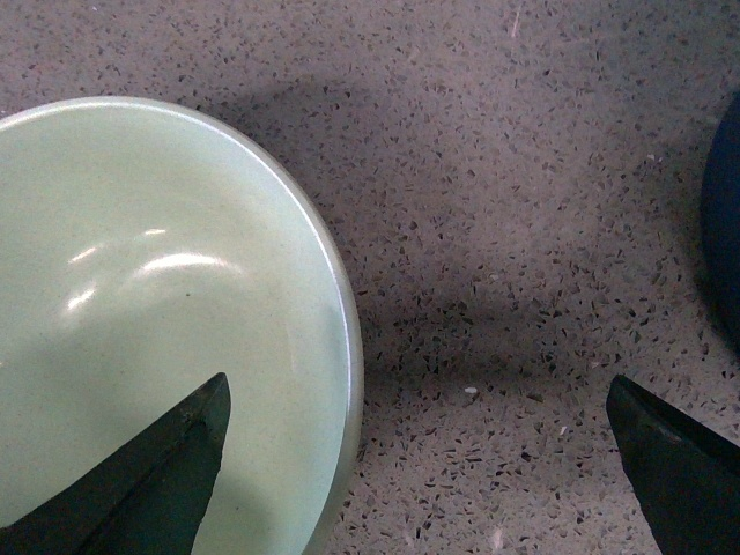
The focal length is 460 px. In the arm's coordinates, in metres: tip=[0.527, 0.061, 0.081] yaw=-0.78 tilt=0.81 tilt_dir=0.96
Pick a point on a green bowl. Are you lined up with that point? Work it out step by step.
Green bowl: pixel (168, 260)
Going straight down, the gripper lands at: (417, 392)
Offset right in the image ≈ -0.078 m
Offset up in the image ≈ 0.041 m
Image right, in the arm's axes = (cos(yaw), sin(yaw)) = (cos(-0.78), sin(-0.78)) = (0.711, -0.703)
Image up, in the arm's axes = (-sin(yaw), cos(yaw)) = (0.703, 0.711)
Move = offset right × image right + offset up × image up = -0.078 × (0.711, -0.703) + 0.041 × (0.703, 0.711) = (-0.027, 0.084) m
Target = tip + move = (0.527, 0.061) + (-0.027, 0.084) = (0.500, 0.145) m
Distance to move = √((-0.027)² + 0.084²) = 0.088 m
Lined up (within 0.02 m)? 0.088 ≥ 0.02, so no
